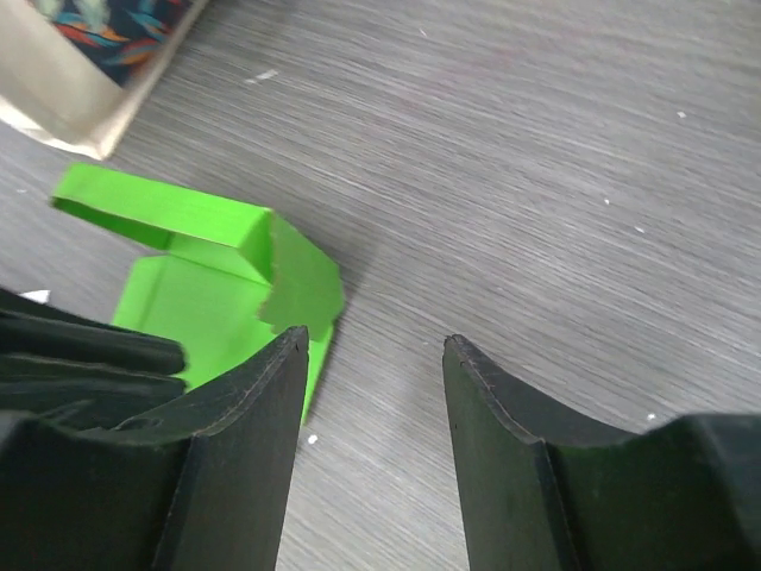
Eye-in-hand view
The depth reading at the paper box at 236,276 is 29.4 cm.
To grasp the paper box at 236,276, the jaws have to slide left.
